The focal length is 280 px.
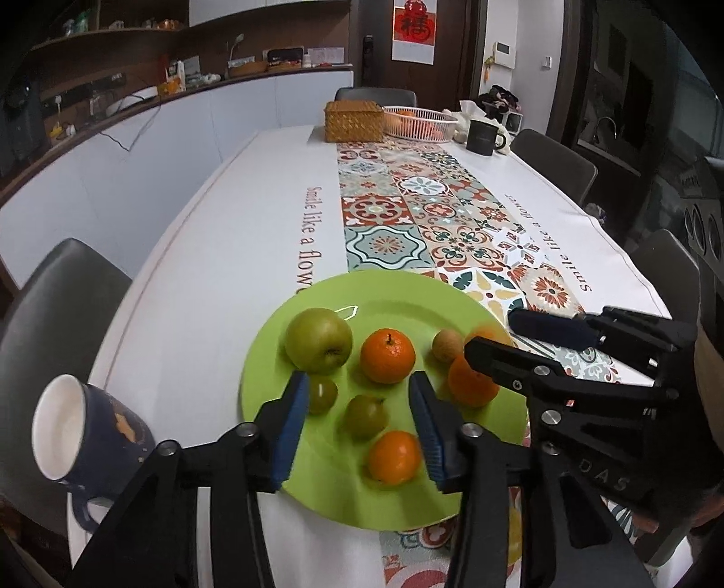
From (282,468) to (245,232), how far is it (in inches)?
13.73

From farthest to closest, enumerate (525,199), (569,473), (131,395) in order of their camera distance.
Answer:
1. (525,199)
2. (131,395)
3. (569,473)

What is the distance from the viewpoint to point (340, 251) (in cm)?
32.7

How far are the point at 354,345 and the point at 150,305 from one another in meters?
0.25

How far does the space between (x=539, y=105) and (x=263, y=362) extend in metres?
2.19

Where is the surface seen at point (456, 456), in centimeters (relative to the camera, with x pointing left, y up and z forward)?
(-2.9, -4.5, 7.2)

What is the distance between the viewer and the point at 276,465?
0.07 meters

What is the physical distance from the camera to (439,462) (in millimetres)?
72

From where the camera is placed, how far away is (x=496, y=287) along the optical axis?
29.1 cm

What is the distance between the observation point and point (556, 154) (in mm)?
583

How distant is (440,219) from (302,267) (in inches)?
8.48

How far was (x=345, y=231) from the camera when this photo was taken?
0.35 m

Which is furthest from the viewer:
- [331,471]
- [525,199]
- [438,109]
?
[438,109]

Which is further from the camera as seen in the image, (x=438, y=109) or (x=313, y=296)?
(x=438, y=109)

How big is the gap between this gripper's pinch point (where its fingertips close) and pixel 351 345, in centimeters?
7.4

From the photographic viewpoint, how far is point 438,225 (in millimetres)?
374

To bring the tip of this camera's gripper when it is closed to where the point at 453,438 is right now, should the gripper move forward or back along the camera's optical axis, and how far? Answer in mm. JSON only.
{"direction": "back", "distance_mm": 53}

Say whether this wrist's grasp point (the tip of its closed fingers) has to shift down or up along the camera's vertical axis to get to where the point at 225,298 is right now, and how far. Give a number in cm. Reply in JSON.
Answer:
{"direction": "up", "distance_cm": 4.4}

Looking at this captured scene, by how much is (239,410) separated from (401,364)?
0.429ft

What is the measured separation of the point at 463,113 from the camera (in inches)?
28.81

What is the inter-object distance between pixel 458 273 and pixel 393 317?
0.11 meters

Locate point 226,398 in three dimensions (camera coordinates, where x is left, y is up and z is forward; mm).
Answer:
(109, -74, 201)

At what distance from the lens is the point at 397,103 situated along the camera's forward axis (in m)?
0.97

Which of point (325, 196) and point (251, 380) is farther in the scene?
point (325, 196)

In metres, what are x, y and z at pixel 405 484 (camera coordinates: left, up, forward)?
(-0.030, -0.113, 0.151)

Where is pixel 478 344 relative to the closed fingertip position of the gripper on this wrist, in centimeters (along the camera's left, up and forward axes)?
(-6.2, 1.5, 0.3)

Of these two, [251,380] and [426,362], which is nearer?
[251,380]
